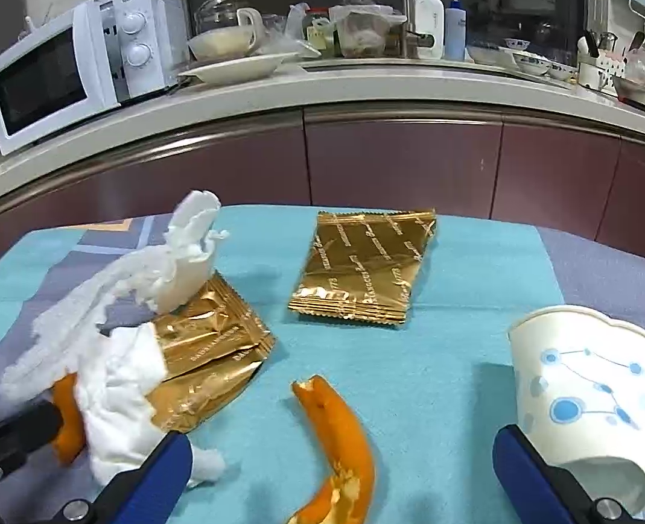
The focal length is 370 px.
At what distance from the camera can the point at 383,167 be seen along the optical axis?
585mm

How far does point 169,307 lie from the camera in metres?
0.197

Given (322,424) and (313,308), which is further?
(313,308)

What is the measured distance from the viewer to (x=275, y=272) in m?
0.242

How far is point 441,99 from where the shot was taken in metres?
0.533

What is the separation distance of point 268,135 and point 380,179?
19.4 centimetres

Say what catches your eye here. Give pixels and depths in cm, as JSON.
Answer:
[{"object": "tissue", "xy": [120, 390], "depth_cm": 12.0}]

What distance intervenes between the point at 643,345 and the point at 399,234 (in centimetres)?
16.8

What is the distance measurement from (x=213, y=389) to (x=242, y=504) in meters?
0.056

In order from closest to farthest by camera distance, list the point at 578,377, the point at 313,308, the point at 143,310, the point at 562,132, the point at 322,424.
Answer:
the point at 578,377
the point at 322,424
the point at 313,308
the point at 143,310
the point at 562,132

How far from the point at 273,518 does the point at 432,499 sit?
63mm

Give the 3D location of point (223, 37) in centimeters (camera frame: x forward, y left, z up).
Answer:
(67.6, 21.3, 49.6)

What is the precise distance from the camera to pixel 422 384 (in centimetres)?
16.2

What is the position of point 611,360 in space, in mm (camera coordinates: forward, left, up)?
(110, -115, -33)

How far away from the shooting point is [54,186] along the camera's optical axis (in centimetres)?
49.9

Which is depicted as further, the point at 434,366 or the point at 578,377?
the point at 434,366

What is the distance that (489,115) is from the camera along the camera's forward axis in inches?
21.58

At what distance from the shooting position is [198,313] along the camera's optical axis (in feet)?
0.632
